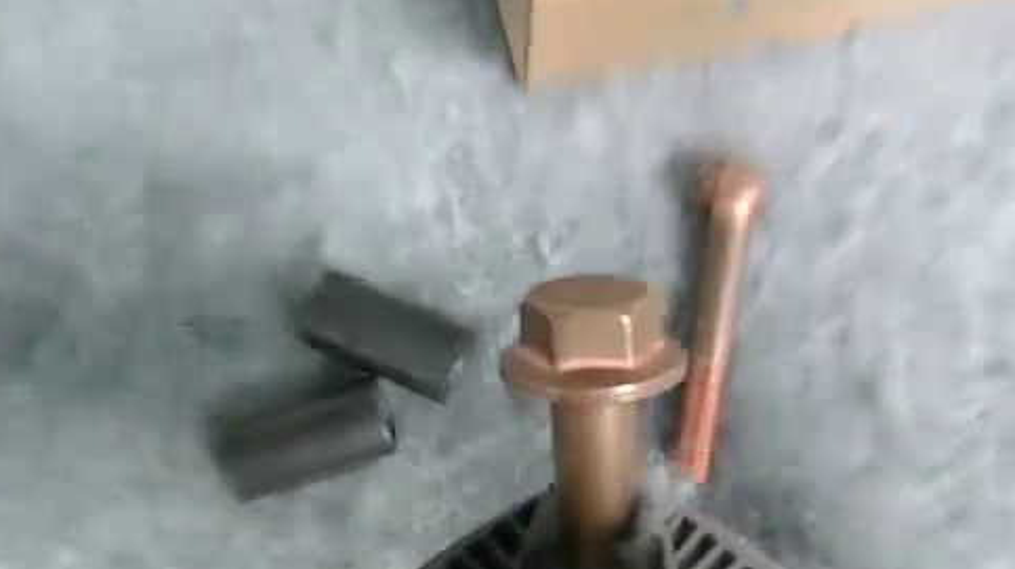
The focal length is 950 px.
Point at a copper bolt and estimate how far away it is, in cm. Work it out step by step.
Position in the image: (736, 183)
Endpoints: (701, 482), (738, 163)
Apparent size = √((738 − 701)² + (482 − 163)²) = 321 px
Physical size ≈ 7.3 cm
Depth = focal length × physical size ÷ apparent size = 950 × 7.3 ÷ 321 = 21.6 cm
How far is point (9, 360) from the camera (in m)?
0.201
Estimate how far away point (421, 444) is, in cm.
21.1
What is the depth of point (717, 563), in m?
0.112
